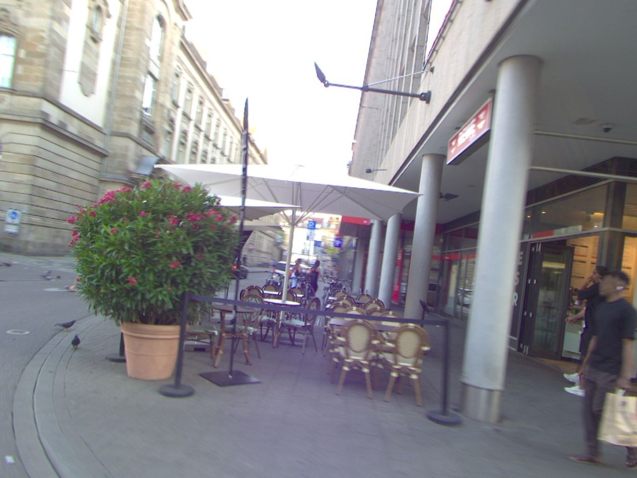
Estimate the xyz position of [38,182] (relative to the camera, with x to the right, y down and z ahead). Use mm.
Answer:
(-13920, -2696, 22742)

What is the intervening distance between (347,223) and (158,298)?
55.4 feet

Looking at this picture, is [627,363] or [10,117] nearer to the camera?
[627,363]

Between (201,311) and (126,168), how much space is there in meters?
26.6

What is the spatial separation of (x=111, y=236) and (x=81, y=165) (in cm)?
2516

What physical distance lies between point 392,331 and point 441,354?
3816mm

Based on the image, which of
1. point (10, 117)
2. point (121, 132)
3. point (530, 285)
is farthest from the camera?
point (121, 132)

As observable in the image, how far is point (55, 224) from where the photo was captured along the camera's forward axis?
2424cm

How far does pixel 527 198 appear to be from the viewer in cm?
516

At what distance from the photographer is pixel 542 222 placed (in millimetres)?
16404

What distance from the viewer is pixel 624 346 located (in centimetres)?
413

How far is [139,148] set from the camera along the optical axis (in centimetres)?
3056

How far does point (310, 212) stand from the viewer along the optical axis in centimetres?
910

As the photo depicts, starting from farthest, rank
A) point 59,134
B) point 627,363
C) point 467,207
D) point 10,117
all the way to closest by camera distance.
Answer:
point 59,134, point 10,117, point 467,207, point 627,363

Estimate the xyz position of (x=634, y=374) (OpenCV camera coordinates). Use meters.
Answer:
(2.66, 1.10, 3.99)

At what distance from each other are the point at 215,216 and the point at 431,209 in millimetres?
5661

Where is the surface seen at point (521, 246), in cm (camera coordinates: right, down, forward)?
(216, 8, 506)

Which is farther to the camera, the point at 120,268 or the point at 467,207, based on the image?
the point at 467,207

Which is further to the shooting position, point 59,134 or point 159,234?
point 59,134

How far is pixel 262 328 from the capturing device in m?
7.83

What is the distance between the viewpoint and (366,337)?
5.30 m

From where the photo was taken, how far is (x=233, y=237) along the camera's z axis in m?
4.89

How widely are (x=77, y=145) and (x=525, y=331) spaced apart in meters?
24.6
